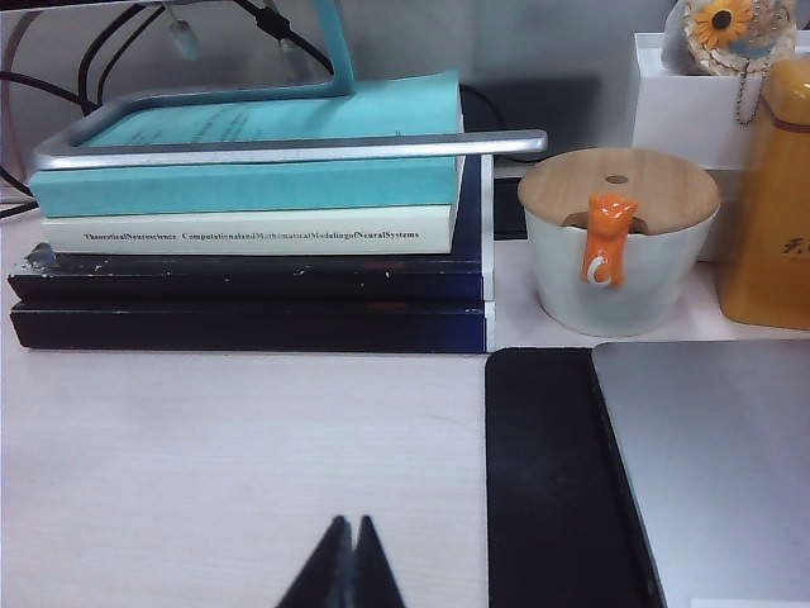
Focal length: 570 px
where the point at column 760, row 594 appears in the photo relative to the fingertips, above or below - Below
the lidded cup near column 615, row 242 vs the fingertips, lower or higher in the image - Higher
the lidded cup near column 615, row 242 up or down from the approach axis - Down
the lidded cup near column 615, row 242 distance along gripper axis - 18.7cm
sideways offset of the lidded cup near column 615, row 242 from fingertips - Right 10.1cm
